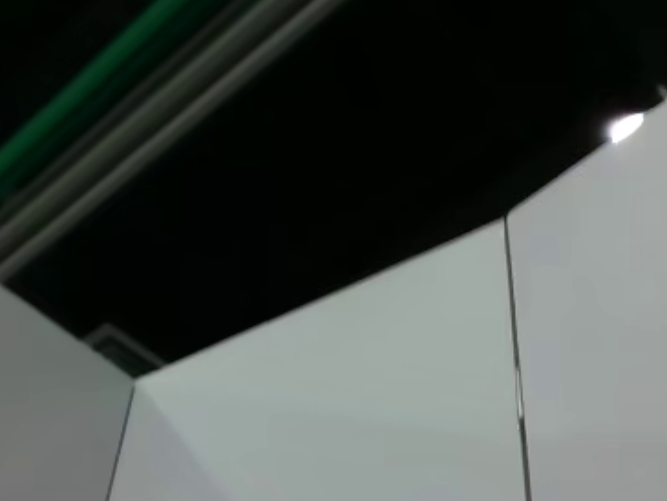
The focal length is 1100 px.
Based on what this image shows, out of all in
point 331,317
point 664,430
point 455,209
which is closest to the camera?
point 664,430

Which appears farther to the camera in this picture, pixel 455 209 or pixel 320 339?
pixel 455 209

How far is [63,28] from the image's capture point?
2.48 meters

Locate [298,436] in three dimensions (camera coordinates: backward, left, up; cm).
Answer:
(-83.8, 2.6, -14.2)

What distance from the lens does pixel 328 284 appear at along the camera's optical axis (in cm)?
294.0

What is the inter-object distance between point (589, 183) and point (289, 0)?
50.80 inches

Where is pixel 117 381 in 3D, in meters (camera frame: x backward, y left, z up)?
(-0.987, 0.195, -0.118)

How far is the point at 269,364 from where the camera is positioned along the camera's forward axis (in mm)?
919

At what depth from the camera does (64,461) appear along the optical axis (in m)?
0.90

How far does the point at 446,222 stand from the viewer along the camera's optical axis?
2744 mm

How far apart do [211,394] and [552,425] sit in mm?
342

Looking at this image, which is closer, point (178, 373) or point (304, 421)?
point (304, 421)

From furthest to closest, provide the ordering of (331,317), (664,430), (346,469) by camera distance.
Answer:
(331,317) → (346,469) → (664,430)

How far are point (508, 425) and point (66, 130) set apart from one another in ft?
5.75

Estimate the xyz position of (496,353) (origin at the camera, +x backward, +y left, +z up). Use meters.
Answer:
(-0.770, -0.113, -0.072)

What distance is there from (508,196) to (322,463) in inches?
75.64

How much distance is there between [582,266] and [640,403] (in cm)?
12.8

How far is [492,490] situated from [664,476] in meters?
0.11

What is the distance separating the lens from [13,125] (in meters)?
2.65

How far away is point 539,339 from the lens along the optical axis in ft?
2.45

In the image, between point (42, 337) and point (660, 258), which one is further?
point (42, 337)

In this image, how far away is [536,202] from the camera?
2.728 feet

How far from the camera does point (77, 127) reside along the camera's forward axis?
229.5cm
